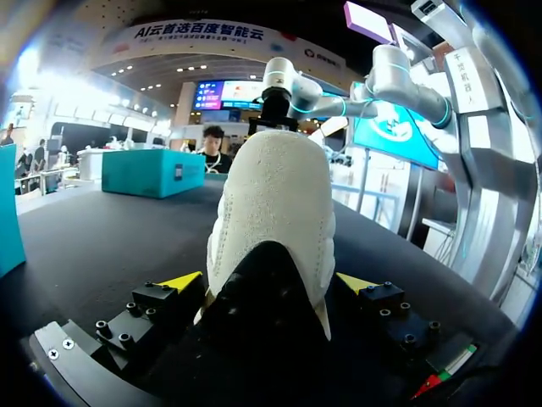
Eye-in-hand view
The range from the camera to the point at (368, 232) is 0.38 m.
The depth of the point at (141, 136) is 5.02 m.
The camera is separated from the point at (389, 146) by 1.30 m.
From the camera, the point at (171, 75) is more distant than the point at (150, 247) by 4.64 m.
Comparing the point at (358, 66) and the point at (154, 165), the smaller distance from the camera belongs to the point at (154, 165).
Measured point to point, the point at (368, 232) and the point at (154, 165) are 0.58 m apart.
